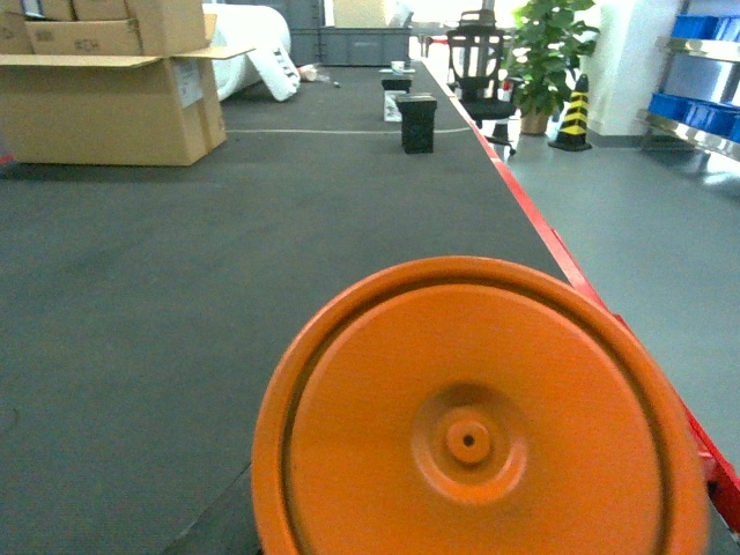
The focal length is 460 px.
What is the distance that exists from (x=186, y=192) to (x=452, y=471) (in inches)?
41.18

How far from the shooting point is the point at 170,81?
1.048 metres

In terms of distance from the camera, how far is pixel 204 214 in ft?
2.976

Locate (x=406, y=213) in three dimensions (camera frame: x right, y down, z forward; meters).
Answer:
(0.056, -0.147, 0.912)

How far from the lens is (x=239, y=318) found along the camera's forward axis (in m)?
0.607

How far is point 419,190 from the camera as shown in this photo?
40.09 inches

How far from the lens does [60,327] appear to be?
1.939 ft

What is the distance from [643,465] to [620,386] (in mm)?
12

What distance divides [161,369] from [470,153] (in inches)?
39.35

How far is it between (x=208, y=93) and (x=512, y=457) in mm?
1364

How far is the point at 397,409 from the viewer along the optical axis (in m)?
0.082

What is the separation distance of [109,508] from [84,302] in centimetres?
35.6

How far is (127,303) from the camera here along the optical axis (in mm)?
637

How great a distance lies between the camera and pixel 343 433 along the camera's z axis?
81 millimetres

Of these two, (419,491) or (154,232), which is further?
(154,232)

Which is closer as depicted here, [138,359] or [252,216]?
[138,359]

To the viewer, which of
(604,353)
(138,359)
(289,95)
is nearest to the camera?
(604,353)

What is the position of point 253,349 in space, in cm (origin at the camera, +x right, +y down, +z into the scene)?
(-14.6, 7.3, 55.1)

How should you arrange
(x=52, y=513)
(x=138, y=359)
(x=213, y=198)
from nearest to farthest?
1. (x=52, y=513)
2. (x=138, y=359)
3. (x=213, y=198)

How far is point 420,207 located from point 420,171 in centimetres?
22.1

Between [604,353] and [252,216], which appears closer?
[604,353]

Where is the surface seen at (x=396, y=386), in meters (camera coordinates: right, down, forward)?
(0.003, 0.017, 0.082)

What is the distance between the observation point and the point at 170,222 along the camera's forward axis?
34.41 inches
